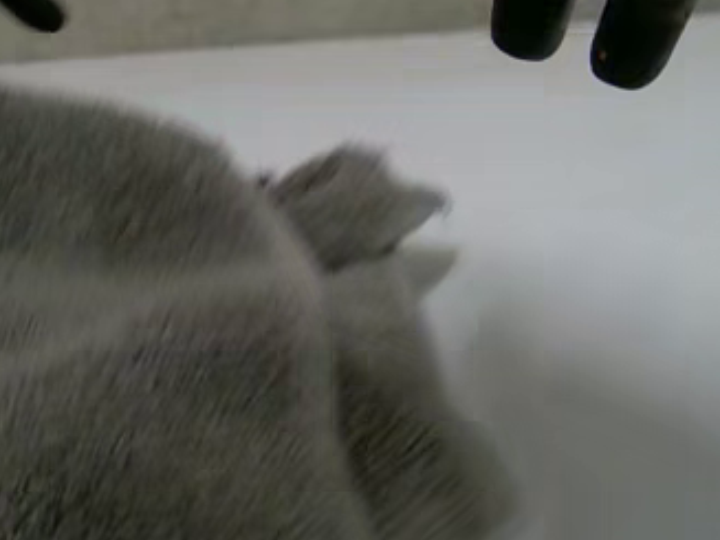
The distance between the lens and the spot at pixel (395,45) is 0.660 meters.
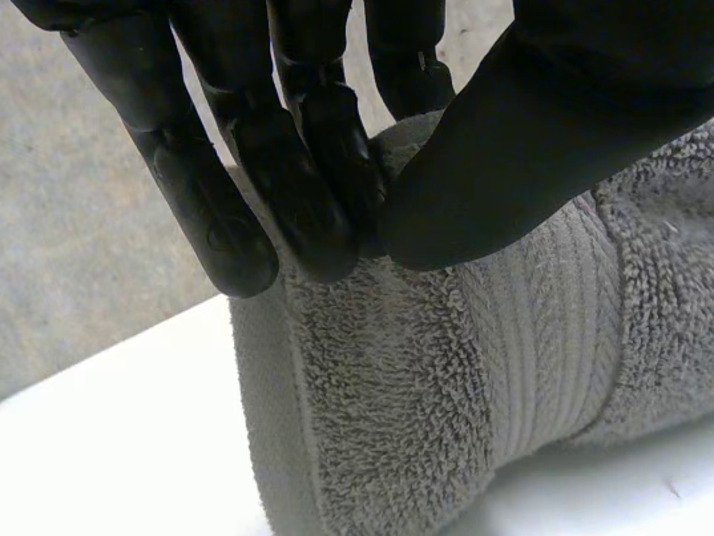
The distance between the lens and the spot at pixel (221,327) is 0.521 meters.
